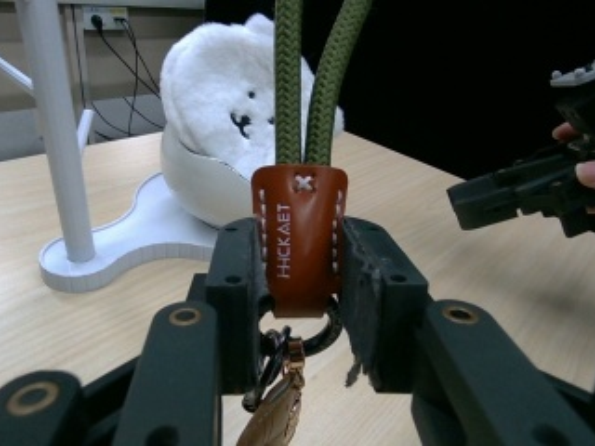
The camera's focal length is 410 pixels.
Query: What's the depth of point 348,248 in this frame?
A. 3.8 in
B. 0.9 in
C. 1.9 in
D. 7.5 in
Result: A. 3.8 in
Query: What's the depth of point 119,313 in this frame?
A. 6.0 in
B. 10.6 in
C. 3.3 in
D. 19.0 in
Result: B. 10.6 in
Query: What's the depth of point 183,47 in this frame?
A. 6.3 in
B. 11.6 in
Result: B. 11.6 in
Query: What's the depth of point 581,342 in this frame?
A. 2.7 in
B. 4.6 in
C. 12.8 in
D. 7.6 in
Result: C. 12.8 in
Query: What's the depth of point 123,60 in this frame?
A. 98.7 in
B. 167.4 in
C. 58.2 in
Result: C. 58.2 in
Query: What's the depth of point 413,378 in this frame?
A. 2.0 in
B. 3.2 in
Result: B. 3.2 in
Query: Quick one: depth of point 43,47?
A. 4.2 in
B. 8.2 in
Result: B. 8.2 in
